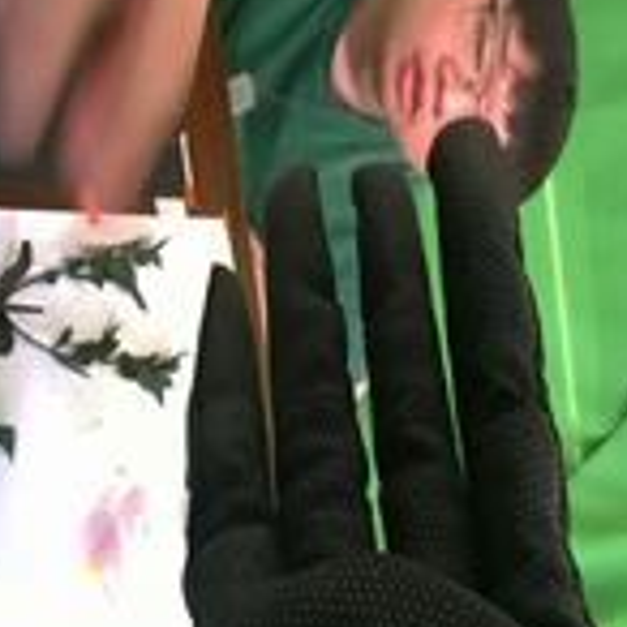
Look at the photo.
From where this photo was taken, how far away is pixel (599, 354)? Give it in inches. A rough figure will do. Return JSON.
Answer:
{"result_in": 50}
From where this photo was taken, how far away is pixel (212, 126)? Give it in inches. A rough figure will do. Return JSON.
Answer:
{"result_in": 19}
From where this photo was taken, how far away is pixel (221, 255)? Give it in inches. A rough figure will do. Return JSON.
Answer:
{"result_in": 18}
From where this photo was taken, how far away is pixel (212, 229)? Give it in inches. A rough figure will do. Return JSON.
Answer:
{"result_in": 18}
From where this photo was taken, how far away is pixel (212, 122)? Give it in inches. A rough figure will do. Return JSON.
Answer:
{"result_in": 19}
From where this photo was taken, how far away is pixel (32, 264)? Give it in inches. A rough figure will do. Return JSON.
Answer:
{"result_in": 10}
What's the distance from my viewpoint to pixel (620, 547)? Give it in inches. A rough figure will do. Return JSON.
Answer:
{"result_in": 47}
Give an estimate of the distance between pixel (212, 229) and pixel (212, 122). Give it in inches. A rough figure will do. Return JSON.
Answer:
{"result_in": 3}
